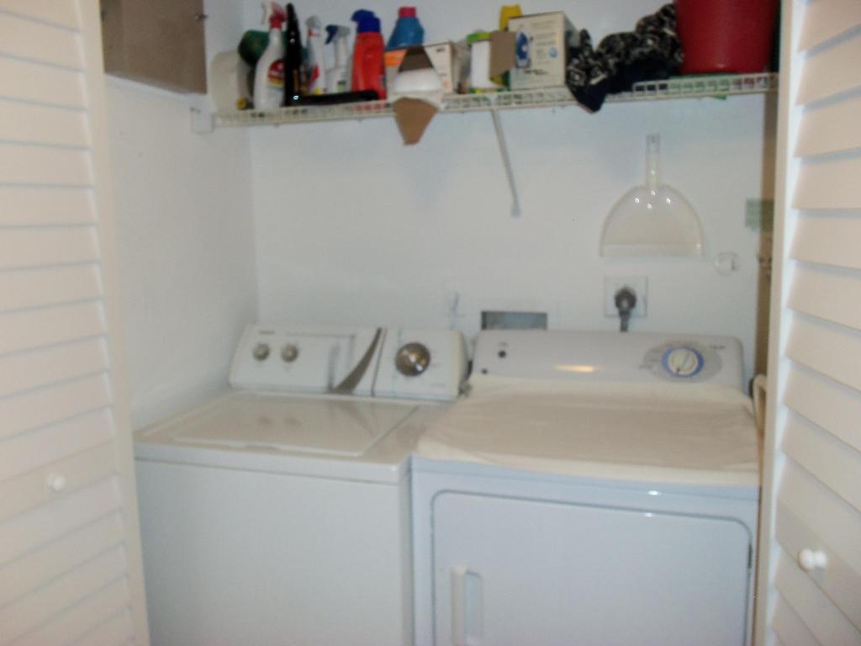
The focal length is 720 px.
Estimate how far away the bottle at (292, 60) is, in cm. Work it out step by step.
Edges: (294, 5), (290, 106)
Actual span ≈ 26.5 cm
Span in the image = √((294 - 290)² + (106 - 5)²) = 101 px
Distance = focal length × actual span / span in the image = 720 × 26.5 / 101 = 188.9 cm
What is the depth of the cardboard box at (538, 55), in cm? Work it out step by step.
Edges: (543, 12), (543, 89)
Actual span ≈ 19.0 cm
Span in the image = 89 - 12 = 77 px
Distance = focal length × actual span / span in the image = 720 × 19.0 / 77 = 177.7 cm
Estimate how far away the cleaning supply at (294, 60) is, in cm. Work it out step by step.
Edges: (294, 5), (290, 106)
Actual span ≈ 26.5 cm
Span in the image = √((294 - 290)² + (106 - 5)²) = 101 px
Distance = focal length × actual span / span in the image = 720 × 26.5 / 101 = 188.9 cm
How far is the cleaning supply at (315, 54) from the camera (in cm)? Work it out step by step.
Edges: (314, 15), (316, 94)
Actual span ≈ 21.6 cm
Span in the image = √((316 - 314)² + (94 - 15)²) = 79 px
Distance = focal length × actual span / span in the image = 720 × 21.6 / 79 = 196.9 cm
